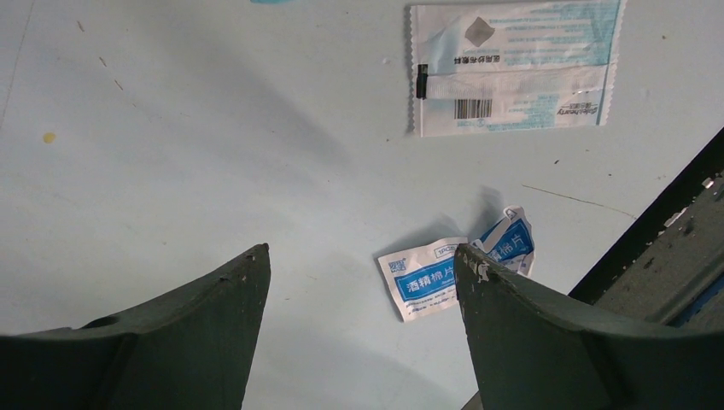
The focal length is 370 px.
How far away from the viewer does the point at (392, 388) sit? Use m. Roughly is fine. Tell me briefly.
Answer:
Around 0.24 m.
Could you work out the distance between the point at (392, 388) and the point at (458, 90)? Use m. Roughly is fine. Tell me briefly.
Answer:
Straight line: 0.19 m.
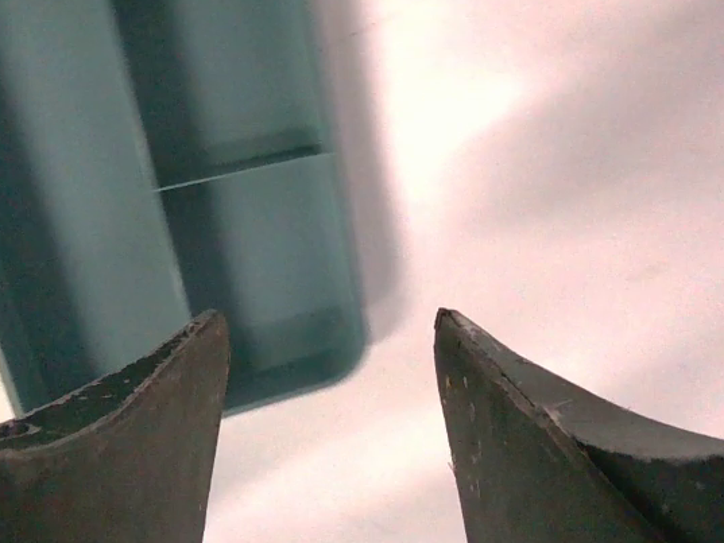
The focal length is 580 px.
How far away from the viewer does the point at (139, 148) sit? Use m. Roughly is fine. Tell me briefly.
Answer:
Around 0.25 m.
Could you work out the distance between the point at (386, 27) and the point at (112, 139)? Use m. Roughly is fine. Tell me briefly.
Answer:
Straight line: 0.13 m.
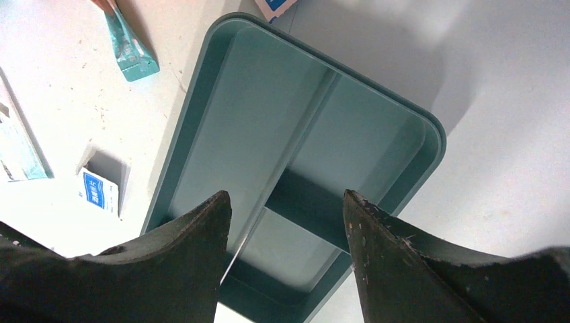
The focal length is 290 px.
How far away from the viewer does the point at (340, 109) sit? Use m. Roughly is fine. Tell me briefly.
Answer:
Around 0.19 m.
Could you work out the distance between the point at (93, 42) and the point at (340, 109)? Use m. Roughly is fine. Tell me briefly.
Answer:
Straight line: 0.19 m.
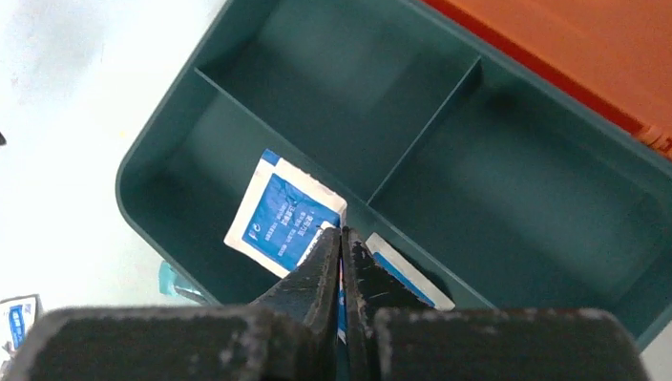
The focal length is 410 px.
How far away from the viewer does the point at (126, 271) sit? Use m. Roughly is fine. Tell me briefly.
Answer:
Around 0.35 m.
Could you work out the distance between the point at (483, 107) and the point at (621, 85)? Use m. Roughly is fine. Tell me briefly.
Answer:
Straight line: 0.05 m.
